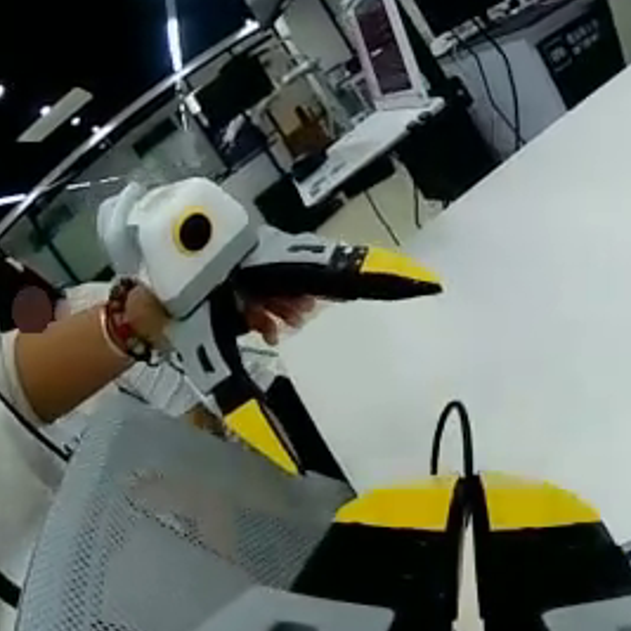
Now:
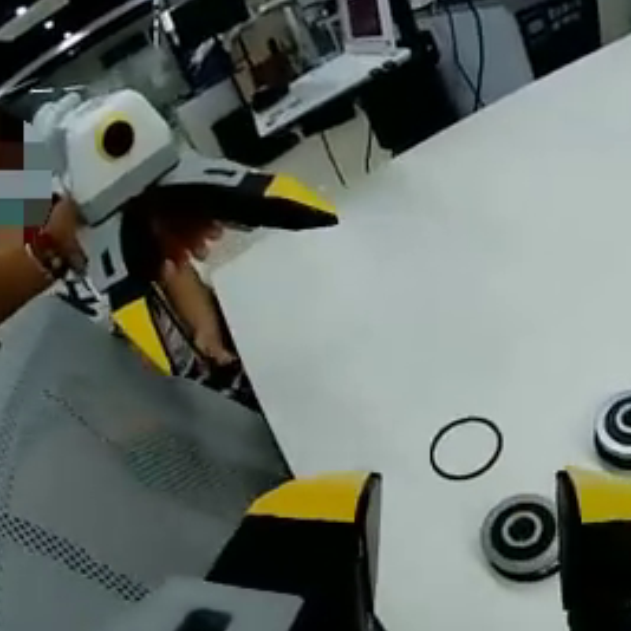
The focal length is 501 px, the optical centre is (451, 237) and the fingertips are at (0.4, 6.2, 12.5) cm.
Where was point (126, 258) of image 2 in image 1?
[223, 352]
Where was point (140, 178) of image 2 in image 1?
[222, 265]
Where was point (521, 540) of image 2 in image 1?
out of view
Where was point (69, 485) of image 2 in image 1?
[167, 583]
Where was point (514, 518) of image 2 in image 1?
out of view
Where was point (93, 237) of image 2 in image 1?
[183, 332]
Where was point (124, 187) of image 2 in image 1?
[207, 277]
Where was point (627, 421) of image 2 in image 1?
out of view
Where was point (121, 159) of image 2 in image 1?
[201, 251]
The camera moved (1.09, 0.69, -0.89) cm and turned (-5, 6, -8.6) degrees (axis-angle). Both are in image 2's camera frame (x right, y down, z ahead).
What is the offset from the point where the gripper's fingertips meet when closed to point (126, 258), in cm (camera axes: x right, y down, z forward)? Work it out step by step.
Match in image 1: (223, 352)
Lens distortion: too large to triangulate
Depth by eye ≈ 24.2 cm
Right of the camera ≈ -18.6 cm
Down from the camera ≈ 1.2 cm
From the fingertips = (right, down, depth) - fingertips = (-18.6, 1.2, 24.2) - (0.4, 6.2, 12.5) = (-19.0, -5.0, 11.7) cm
Between the fingers? no
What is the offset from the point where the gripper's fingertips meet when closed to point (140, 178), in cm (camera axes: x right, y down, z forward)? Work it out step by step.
Match in image 1: (222, 265)
Lens distortion: too large to triangulate
Depth by eye ≈ 26.9 cm
Right of the camera ≈ -19.5 cm
Down from the camera ≈ -3.7 cm
From the fingertips = (right, down, depth) - fingertips = (-19.5, -3.7, 26.9) - (0.4, 6.2, 12.5) = (-19.9, -9.9, 14.4) cm
Between the fingers? no
